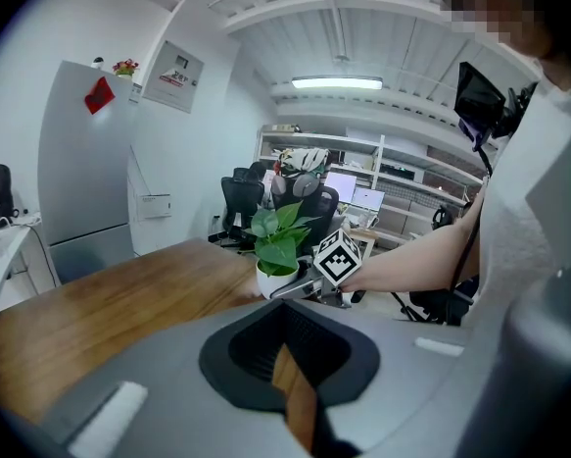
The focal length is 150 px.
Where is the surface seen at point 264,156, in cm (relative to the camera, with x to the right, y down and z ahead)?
(-35.8, -127.5, 241.8)

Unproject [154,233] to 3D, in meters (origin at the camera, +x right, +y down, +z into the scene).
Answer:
(-1.202, 0.049, 1.088)

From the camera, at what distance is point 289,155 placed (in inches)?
32.95

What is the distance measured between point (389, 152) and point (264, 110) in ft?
7.235

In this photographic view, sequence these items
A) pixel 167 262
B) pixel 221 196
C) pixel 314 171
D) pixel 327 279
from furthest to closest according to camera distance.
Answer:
pixel 221 196 > pixel 314 171 > pixel 167 262 > pixel 327 279

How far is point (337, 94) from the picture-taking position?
2.054 m

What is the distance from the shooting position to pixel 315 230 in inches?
40.15

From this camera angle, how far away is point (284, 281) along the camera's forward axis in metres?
0.309

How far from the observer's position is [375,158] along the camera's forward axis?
1857 mm

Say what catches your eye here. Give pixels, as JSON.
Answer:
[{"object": "plant", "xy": [280, 247]}]

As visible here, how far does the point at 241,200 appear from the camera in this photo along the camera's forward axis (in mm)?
1574

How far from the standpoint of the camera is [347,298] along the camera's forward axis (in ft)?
1.023

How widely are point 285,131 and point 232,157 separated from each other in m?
0.955

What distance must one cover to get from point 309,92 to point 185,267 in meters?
3.310

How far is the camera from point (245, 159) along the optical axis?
86.02 inches

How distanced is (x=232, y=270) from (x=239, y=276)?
0.115 feet

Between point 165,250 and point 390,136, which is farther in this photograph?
point 390,136

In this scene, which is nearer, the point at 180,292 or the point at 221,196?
the point at 180,292
